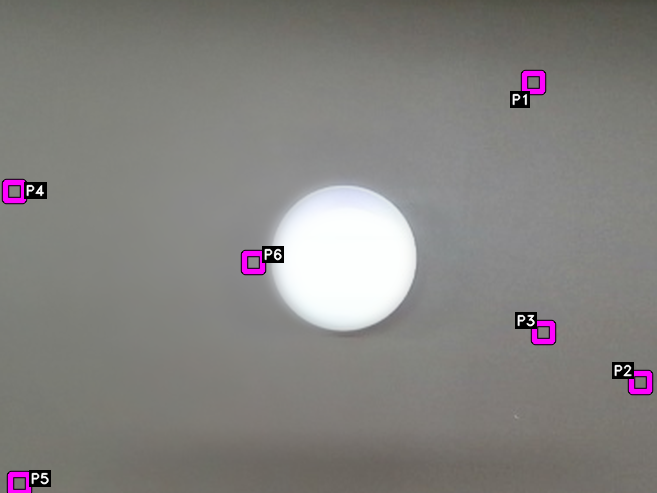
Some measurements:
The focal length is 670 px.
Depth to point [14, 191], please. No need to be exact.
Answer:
Point [14, 191] has a depth from the camera of 618 mm.
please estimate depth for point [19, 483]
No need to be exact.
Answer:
Point [19, 483] lies at roughly 597 mm from the camera.
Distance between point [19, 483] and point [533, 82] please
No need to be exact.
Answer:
Taking depth into account, point [19, 483] and point [533, 82] are 575 mm apart.
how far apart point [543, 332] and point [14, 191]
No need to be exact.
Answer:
Point [543, 332] and point [14, 191] are 483 mm apart.
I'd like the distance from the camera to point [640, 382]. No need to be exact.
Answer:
Point [640, 382] has a depth from the camera of 569 mm.
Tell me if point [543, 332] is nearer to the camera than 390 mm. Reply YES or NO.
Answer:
NO
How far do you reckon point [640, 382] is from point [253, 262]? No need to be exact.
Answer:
Point [640, 382] and point [253, 262] sit about 359 mm from each other.
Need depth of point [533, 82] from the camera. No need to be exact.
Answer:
The z-distance from the camera to point [533, 82] is 593 mm.
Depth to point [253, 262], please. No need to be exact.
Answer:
From where the picture was taken, point [253, 262] is about 600 mm away.
